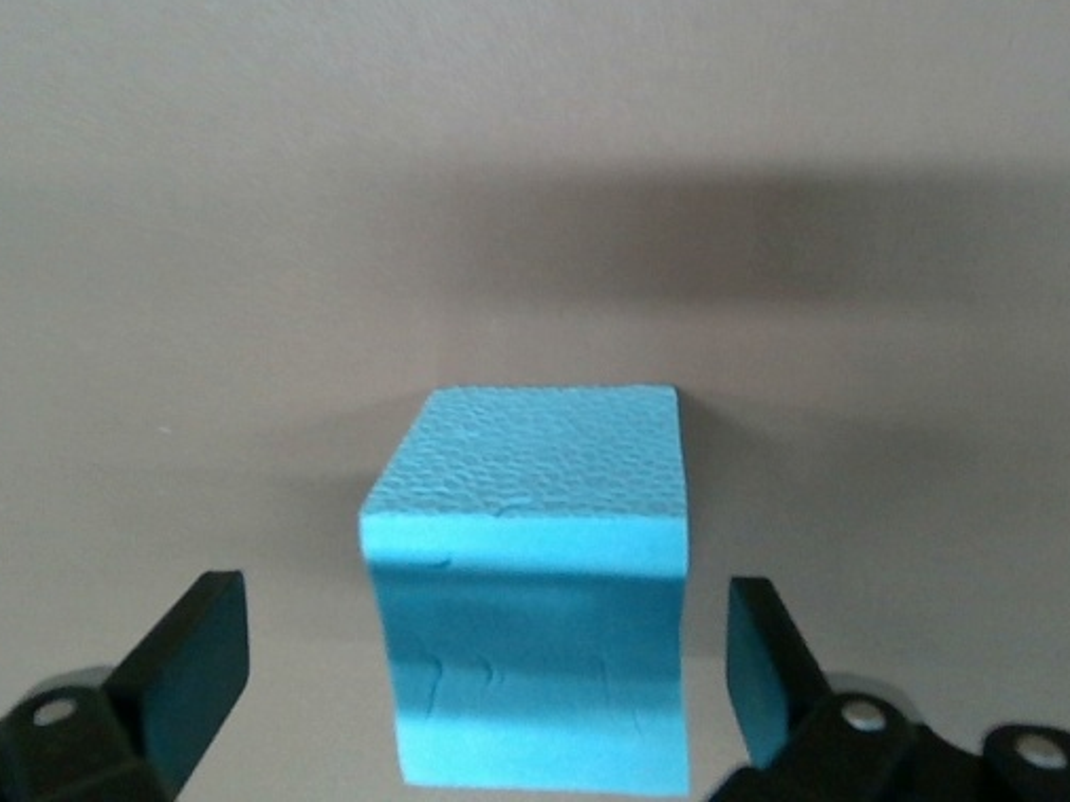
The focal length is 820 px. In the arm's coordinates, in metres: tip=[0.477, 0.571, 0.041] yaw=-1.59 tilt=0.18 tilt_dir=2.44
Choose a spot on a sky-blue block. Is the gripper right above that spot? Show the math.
Sky-blue block: at (527, 515)
Where the gripper would land: (494, 595)
Gap right in the image ≈ 0.008 m
Gap up in the image ≈ 0.020 m
Image right, in the arm's axes = (cos(yaw), sin(yaw)) = (cos(-1.59), sin(-1.59)) = (-0.019, -1.000)
Image up, in the arm's axes = (-sin(yaw), cos(yaw)) = (1.000, -0.019)
Move = gap right * image right + gap up * image up = 0.008 * (-0.019, -1.000) + 0.020 * (1.000, -0.019) = (0.020, -0.008) m
New position = tip + move = (0.477, 0.571) + (0.020, -0.008) = (0.497, 0.563) m
Length of the move = sqrt(0.020^2 + (-0.008)^2) = 0.022 m
Lined up (within 0.02 m)? 0.022 >= 0.02, so no
